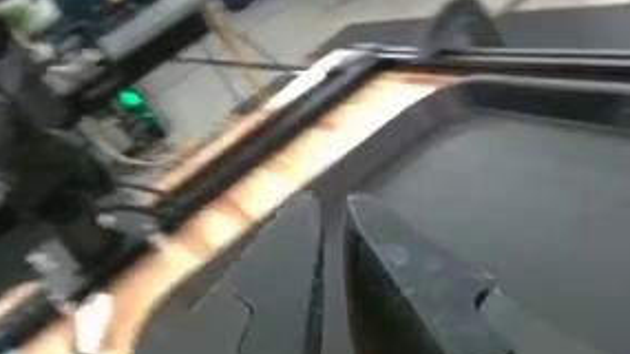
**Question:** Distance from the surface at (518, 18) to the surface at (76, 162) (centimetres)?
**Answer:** 259.9

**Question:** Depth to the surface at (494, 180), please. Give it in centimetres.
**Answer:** 50.6

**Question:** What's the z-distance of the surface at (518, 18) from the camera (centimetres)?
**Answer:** 296.3

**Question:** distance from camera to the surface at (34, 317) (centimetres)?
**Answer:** 69.6

